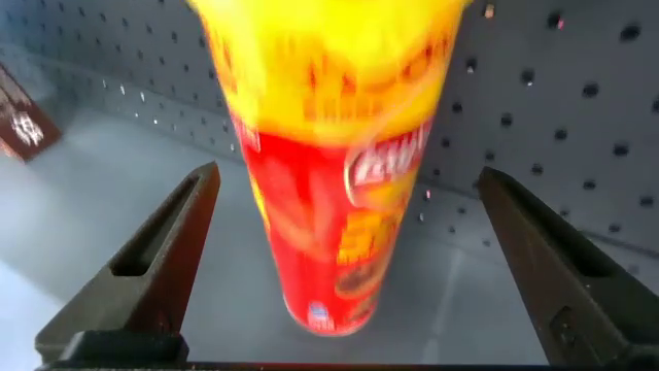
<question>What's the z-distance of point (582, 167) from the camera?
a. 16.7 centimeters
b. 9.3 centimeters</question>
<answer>a</answer>
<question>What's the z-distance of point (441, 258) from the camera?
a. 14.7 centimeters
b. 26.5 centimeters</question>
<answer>b</answer>
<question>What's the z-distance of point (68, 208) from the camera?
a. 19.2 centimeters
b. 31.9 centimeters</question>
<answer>b</answer>
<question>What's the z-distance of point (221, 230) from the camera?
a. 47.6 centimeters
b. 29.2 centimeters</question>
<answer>b</answer>
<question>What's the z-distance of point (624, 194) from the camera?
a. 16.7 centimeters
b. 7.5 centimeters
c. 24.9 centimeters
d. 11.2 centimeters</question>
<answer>a</answer>
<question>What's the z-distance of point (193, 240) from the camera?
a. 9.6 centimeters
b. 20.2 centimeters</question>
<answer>a</answer>
